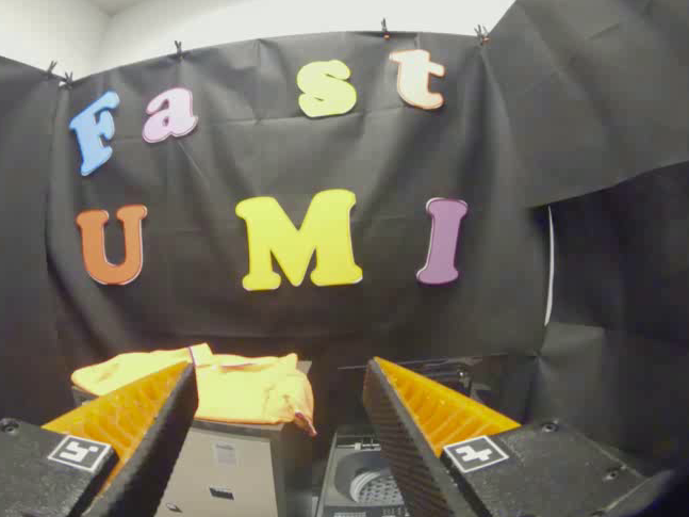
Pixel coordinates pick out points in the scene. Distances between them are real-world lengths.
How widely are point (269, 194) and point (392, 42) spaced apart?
0.814 metres

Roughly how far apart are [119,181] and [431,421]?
1253 mm

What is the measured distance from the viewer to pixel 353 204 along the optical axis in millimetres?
972

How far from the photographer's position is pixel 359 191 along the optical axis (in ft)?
3.195

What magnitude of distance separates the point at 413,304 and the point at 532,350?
440mm

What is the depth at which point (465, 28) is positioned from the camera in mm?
1098

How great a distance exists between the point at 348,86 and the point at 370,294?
0.761m

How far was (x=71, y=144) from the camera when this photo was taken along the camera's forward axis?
1.001 meters

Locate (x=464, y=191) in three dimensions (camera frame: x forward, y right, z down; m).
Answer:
(0.986, 0.374, -0.225)

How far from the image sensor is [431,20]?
111.4cm

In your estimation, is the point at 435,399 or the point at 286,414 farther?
the point at 286,414

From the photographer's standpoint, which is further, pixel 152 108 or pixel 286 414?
pixel 152 108

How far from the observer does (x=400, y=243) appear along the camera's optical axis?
38.58 inches

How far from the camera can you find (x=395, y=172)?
974 mm

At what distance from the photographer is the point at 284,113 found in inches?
39.08

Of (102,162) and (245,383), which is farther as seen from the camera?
(102,162)

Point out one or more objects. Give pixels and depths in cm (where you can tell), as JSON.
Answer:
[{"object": "clothes", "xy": [235, 386], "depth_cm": 52.0}, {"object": "washing machine", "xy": [365, 495]}, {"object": "grey cabinet", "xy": [227, 505]}]

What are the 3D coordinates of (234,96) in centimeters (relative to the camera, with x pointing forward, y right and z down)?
(99.8, -35.5, -63.0)
